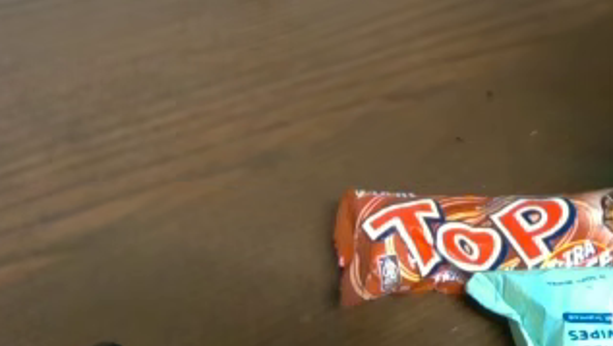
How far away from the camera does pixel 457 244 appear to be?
0.25m

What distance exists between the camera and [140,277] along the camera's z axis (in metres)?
0.28

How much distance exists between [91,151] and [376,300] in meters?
0.16

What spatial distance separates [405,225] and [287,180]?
6.9 cm

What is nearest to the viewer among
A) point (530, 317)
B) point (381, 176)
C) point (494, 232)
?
point (530, 317)

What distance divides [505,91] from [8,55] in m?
0.28

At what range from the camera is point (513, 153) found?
29.6 cm

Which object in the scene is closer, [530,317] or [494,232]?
[530,317]

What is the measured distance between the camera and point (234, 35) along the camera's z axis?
38.1 cm

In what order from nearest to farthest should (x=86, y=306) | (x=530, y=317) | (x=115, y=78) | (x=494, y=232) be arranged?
(x=530, y=317)
(x=494, y=232)
(x=86, y=306)
(x=115, y=78)

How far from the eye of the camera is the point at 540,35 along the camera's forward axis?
353mm

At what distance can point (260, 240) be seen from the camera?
0.28 meters

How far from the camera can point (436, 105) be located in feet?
1.06

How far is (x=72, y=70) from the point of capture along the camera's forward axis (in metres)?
0.38

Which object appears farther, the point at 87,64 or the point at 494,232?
the point at 87,64

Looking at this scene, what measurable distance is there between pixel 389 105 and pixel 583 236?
0.13m

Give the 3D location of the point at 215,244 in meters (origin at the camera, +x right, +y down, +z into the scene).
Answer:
(-0.038, 0.031, 0.285)

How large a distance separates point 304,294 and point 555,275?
0.10 m

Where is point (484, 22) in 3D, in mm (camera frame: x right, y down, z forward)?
(107, -92, 367)

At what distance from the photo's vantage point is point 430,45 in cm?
35.7

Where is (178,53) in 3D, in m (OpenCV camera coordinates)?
(-0.070, -0.068, 0.375)

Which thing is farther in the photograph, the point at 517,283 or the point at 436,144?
the point at 436,144

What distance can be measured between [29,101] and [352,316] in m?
0.22
